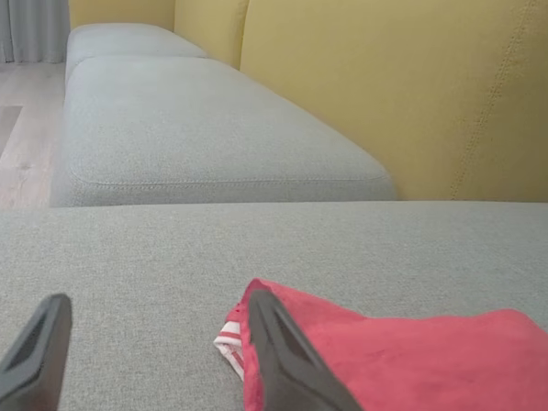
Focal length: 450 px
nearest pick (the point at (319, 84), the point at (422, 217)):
the point at (422, 217)
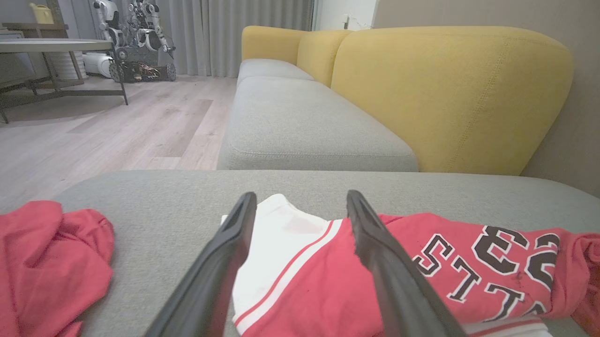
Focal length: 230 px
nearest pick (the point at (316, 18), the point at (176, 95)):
the point at (176, 95)
